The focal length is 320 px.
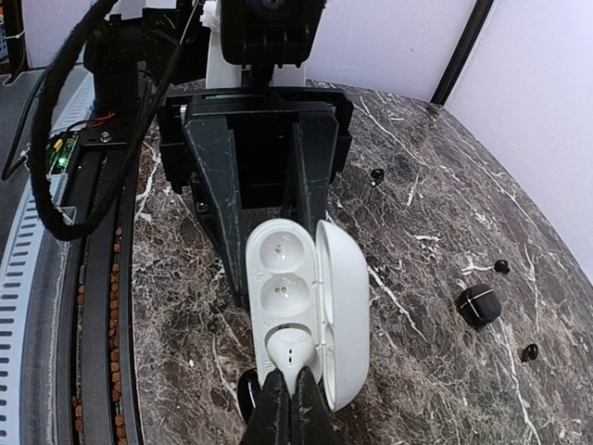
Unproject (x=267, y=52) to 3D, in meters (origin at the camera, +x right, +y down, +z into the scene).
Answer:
(-0.008, -0.064, 0.107)

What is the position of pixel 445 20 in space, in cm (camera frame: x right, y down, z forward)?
(38.9, -50.0, 60.8)

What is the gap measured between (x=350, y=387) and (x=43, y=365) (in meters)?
0.210

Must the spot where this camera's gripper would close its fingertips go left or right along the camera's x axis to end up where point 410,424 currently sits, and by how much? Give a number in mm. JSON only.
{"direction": "right", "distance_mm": 95}

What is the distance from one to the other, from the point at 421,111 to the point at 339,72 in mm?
207

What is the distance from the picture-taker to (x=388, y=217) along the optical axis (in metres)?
0.362

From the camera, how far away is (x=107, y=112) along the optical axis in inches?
13.97

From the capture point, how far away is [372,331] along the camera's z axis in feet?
0.832

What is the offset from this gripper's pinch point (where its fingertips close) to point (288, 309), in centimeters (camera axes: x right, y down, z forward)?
(0.0, -2.3, 1.1)

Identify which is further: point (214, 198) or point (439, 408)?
point (439, 408)

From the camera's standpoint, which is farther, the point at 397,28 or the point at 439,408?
the point at 397,28

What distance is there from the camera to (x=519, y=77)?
1.761 ft

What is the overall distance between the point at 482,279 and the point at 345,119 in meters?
0.290

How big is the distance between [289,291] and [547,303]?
1.418 feet

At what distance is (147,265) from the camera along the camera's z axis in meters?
0.245

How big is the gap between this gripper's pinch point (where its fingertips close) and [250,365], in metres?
0.132

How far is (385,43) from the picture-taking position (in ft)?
2.072

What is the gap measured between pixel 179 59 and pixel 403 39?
25.14 inches

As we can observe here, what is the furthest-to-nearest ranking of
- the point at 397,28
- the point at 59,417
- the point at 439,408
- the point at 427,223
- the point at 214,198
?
the point at 397,28 > the point at 427,223 > the point at 439,408 > the point at 59,417 > the point at 214,198

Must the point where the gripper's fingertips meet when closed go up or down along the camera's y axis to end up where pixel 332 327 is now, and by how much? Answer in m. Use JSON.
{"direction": "up", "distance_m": 0.021}

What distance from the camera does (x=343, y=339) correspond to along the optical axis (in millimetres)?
91

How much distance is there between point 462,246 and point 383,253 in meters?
0.130

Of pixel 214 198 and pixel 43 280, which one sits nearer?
pixel 214 198

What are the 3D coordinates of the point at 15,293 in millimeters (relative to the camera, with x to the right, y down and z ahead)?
(-220, 56, 186)

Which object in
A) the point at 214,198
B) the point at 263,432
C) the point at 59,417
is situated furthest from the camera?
the point at 59,417

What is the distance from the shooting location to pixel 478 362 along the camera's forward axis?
0.821ft

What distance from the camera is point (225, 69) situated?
14.4cm
